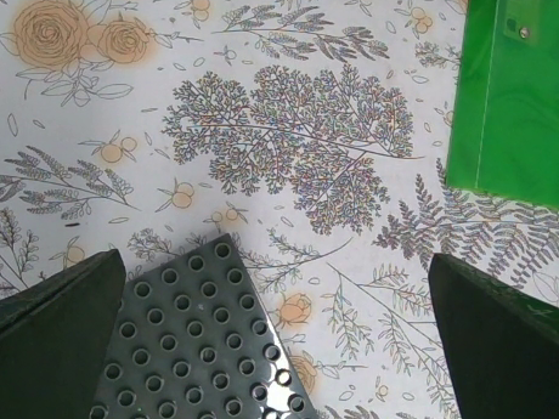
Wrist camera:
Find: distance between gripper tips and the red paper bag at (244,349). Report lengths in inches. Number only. not visible
How far forward must the end effector still travel before its fingertips come level with the dark grey studded baseplate at (201,369) (inches)? Number only. 1.2
